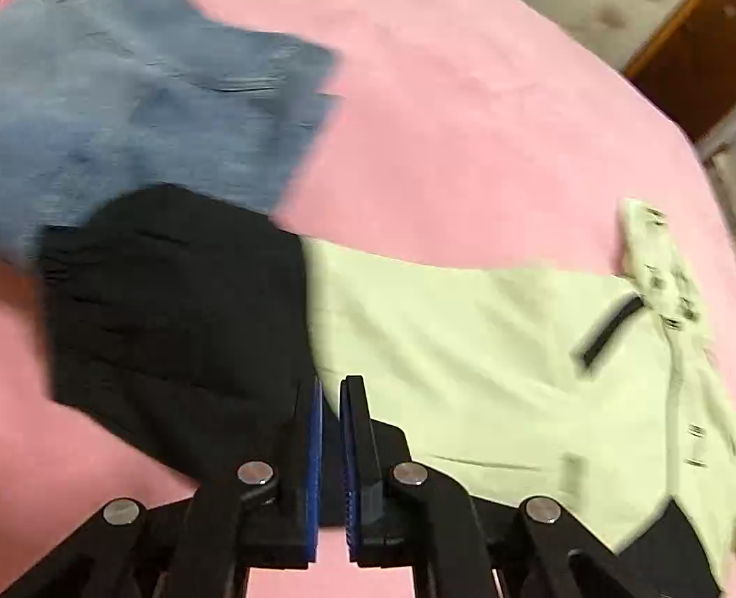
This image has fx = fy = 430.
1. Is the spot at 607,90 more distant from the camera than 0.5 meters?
Yes.
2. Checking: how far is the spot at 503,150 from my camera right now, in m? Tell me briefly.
Depth: 0.499 meters.
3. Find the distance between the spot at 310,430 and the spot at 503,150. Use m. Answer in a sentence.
I get 0.491 meters.
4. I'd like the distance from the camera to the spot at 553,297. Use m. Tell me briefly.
Around 0.407 meters.
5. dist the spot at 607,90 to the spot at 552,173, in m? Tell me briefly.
Around 0.723 meters.
